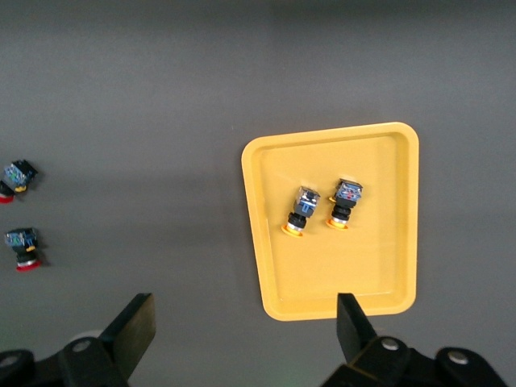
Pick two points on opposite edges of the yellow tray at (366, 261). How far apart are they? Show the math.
Actual size ≈ 26.8 cm
Opposite edges: (252, 233), (417, 215)
Size in the image = √((417 - 252)² + (233 - 215)²) = 166 px
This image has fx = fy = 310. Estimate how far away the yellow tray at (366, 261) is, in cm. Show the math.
Depth = focal length · actual size / size in the image = 310 · 26.8 / 166 = 50.0 cm
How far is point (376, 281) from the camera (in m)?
0.56
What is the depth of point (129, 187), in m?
0.54
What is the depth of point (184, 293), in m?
0.60
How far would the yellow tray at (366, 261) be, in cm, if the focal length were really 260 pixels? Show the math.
Depth = focal length · actual size / size in the image = 260 · 26.8 / 166 = 42.0 cm
